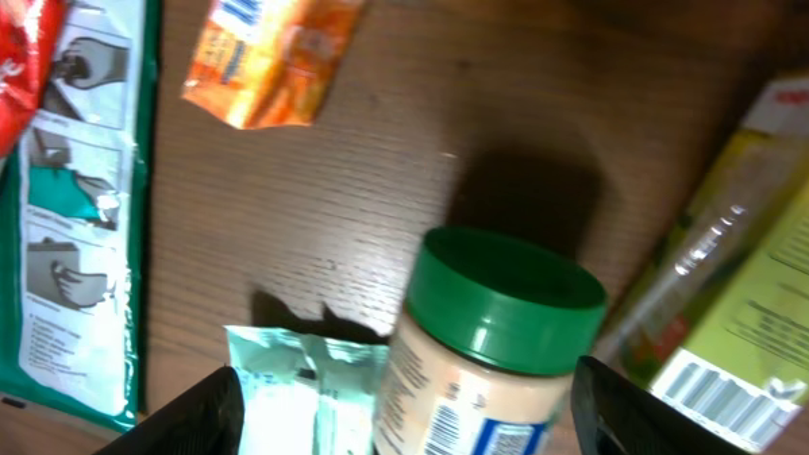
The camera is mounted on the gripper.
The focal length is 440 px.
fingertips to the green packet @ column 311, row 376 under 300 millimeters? yes
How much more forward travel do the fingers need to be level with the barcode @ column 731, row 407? 2.5 centimeters
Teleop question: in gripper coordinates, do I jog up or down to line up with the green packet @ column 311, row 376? down
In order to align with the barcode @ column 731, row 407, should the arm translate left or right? right
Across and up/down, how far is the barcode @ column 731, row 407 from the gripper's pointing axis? right: 9.9 centimeters and down: 2.7 centimeters
